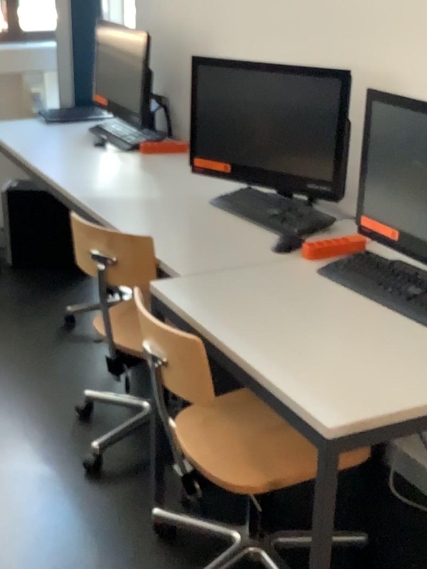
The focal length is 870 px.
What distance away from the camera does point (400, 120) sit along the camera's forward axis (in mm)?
2186

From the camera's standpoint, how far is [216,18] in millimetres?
3384

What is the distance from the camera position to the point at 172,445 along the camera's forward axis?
232 centimetres

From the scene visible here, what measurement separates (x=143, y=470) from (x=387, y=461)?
0.78 m

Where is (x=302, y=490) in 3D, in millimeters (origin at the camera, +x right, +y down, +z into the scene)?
(250, 585, 2495)

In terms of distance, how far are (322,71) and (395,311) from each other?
963mm

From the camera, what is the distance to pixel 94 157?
3540 millimetres

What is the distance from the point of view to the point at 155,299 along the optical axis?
2.17m

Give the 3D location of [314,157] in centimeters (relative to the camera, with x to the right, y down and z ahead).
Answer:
(31, -39, 273)

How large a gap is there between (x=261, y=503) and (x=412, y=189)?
38.9 inches

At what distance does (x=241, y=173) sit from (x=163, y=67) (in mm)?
1132

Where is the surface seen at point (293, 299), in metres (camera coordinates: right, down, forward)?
(0.20, 0.04, 2.18)

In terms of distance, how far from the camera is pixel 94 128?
13.3 ft

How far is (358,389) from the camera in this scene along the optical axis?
5.77 feet

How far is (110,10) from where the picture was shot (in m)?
4.51

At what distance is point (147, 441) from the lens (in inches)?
107
